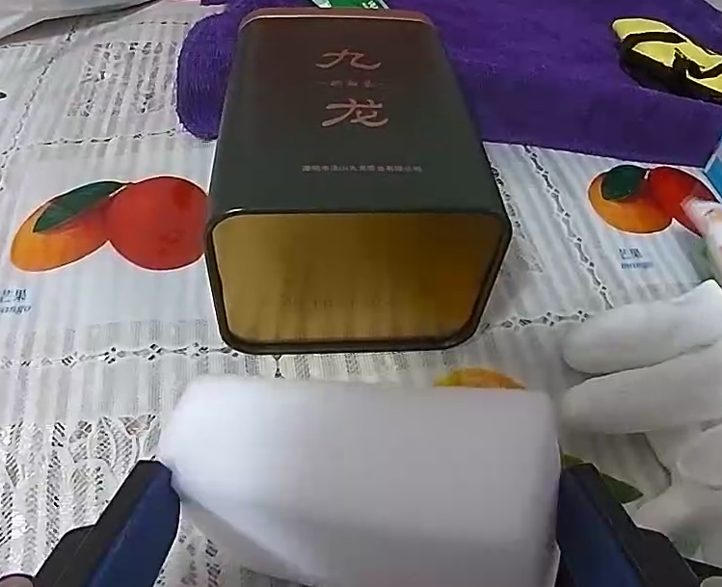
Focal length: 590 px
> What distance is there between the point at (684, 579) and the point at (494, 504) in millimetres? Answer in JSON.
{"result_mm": 38}
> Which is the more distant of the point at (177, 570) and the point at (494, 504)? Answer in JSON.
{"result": "point at (177, 570)"}
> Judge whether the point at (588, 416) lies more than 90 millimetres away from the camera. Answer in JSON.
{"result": true}
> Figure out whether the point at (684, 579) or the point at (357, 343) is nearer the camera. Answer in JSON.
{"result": "point at (684, 579)"}
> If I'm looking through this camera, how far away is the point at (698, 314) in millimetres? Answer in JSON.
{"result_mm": 177}
